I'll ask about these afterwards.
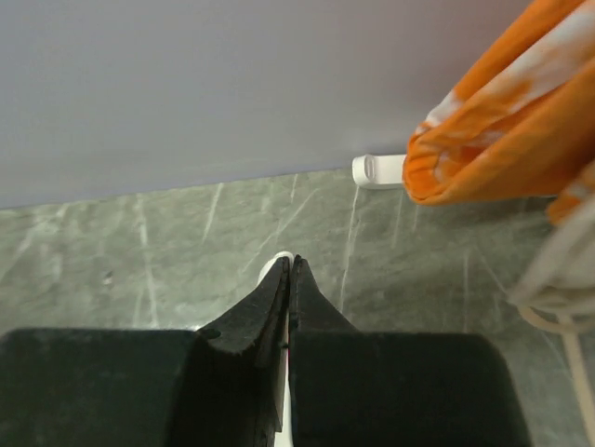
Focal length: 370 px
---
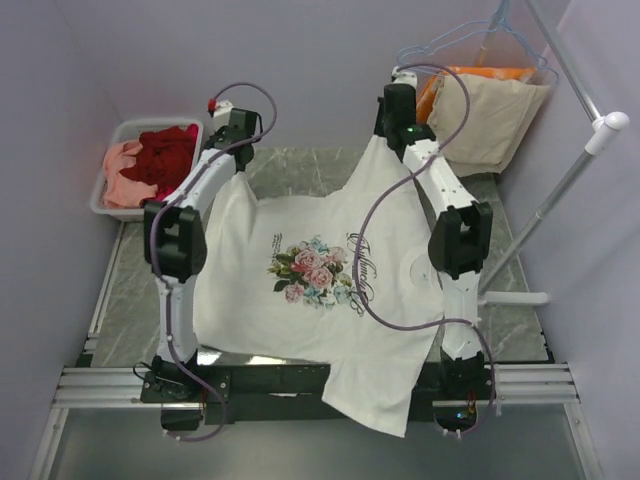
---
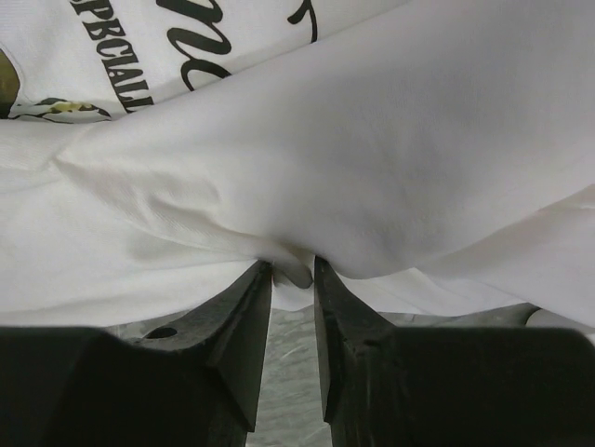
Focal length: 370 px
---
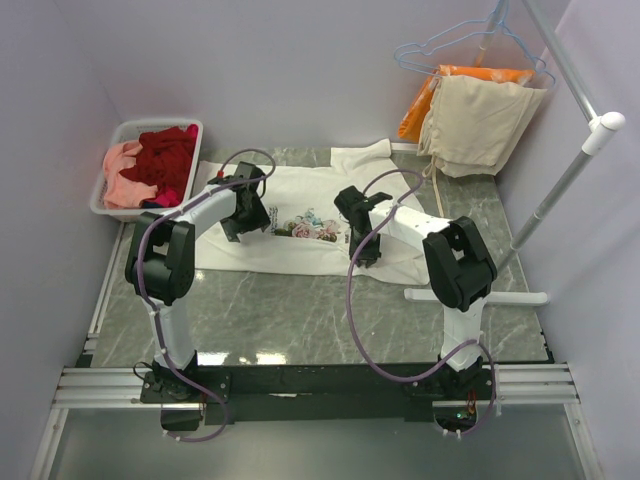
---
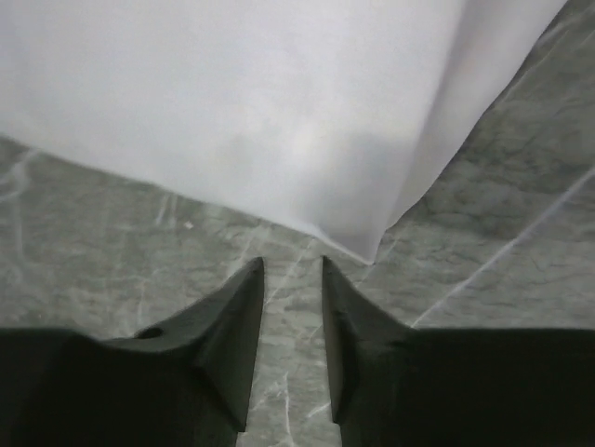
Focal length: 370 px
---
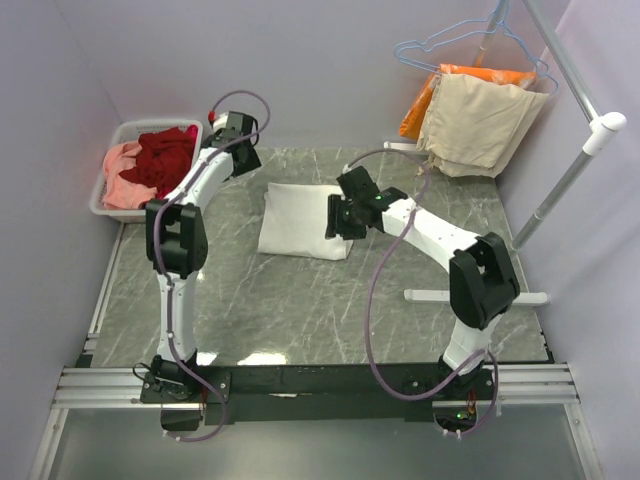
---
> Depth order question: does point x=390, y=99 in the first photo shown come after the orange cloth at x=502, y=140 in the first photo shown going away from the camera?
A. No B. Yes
B
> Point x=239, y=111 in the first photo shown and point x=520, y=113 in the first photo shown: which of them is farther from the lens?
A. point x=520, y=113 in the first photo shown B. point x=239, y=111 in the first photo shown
B
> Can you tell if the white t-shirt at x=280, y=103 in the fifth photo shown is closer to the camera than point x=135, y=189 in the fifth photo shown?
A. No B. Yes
B
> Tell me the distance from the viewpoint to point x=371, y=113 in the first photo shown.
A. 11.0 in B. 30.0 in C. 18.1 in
A
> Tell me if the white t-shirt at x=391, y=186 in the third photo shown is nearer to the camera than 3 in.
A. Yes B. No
B
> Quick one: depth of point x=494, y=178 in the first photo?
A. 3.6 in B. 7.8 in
B
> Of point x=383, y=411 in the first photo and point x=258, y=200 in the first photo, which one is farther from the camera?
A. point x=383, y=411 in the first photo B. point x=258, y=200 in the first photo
B
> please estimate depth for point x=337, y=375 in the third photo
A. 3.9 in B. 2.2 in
B
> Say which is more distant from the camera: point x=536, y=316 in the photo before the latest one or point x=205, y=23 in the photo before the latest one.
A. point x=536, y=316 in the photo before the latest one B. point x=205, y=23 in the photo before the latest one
A
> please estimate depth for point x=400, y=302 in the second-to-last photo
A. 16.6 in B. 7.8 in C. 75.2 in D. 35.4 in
B
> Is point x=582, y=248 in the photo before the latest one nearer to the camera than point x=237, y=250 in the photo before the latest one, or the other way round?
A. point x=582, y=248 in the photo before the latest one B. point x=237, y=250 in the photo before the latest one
A
